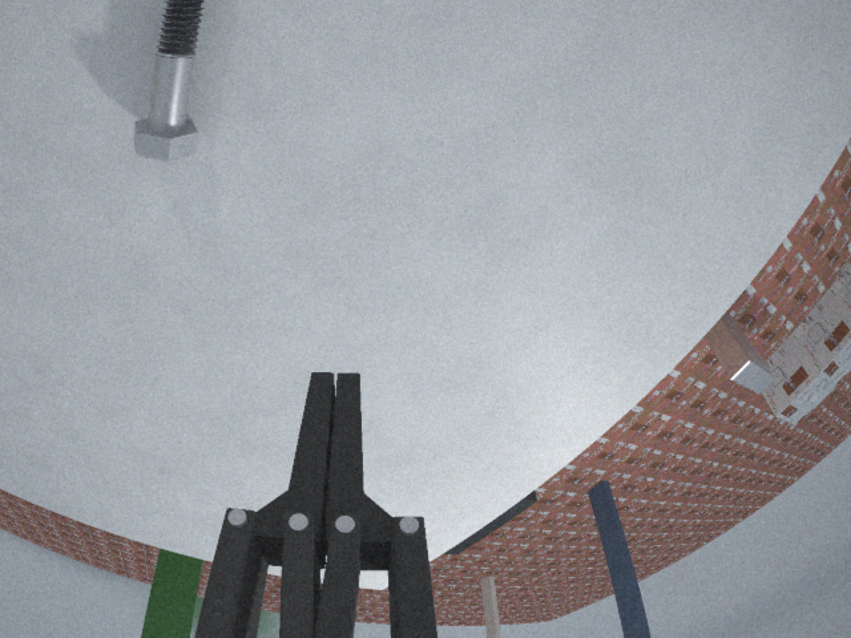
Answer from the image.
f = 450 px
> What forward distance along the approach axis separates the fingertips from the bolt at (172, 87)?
Approx. 10.3 cm.
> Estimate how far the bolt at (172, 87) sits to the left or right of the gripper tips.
8.2 cm left.
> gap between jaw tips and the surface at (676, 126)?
Approx. 24.2 cm.
